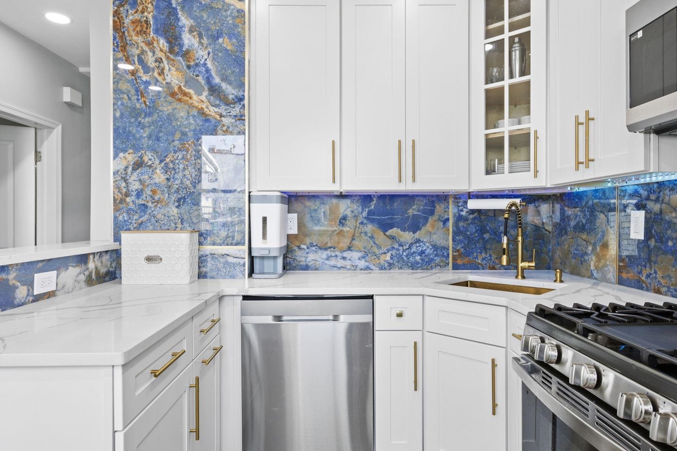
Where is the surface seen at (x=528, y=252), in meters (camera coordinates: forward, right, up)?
(2.69, 1.14, -0.16)

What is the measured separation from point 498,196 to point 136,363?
216 cm

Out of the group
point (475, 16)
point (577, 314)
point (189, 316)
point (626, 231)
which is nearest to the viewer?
point (577, 314)

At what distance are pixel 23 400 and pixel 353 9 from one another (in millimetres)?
2208

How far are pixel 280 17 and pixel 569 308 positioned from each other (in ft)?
6.51

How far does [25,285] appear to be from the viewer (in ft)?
5.57

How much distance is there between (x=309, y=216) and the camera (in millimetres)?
2726

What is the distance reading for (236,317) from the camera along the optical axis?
211 centimetres

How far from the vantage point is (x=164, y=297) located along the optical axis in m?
1.87

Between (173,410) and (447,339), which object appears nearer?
(173,410)

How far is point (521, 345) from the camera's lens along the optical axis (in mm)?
1466

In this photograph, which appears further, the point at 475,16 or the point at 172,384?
the point at 475,16

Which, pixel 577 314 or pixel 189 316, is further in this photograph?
pixel 189 316

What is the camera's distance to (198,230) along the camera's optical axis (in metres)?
2.41

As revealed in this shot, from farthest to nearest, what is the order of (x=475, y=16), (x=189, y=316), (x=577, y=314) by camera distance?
(x=475, y=16) → (x=189, y=316) → (x=577, y=314)

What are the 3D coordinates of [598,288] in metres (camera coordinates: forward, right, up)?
(2.03, 1.18, -0.28)

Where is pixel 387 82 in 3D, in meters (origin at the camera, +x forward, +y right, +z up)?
(2.40, 0.26, 0.77)

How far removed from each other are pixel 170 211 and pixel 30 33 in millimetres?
2328

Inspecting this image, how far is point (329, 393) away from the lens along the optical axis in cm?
212

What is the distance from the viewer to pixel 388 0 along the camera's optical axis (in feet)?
7.81

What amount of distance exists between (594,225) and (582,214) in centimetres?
12

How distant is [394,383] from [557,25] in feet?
5.98

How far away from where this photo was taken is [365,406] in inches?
84.2
